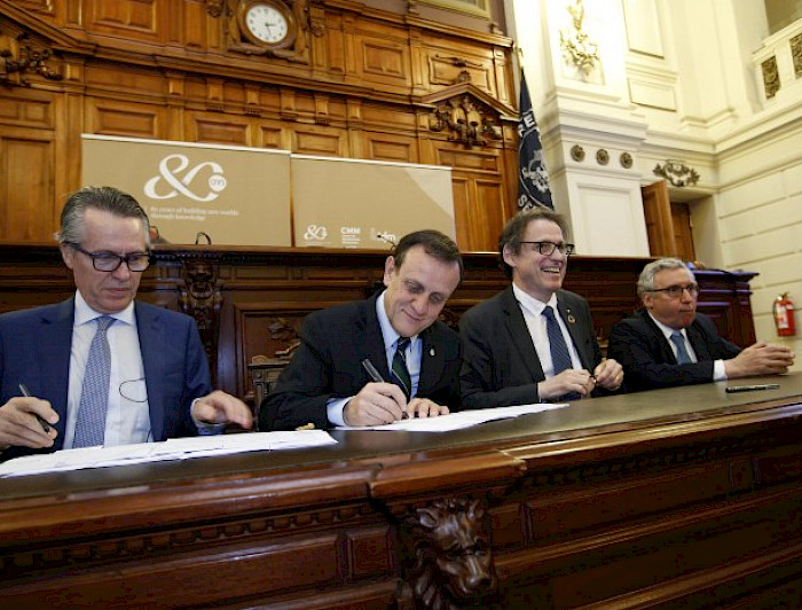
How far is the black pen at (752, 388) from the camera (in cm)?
147.9
